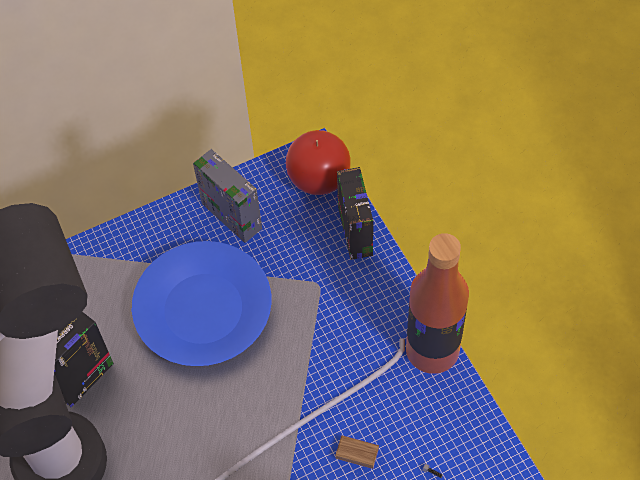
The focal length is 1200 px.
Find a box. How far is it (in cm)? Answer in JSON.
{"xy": [228, 195], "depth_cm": 134.9}
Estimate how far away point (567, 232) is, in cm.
211.1
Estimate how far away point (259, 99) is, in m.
2.28
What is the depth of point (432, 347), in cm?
127.0
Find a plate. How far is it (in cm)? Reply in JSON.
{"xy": [201, 303], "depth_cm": 137.5}
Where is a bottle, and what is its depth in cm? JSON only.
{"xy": [437, 308], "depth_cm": 120.1}
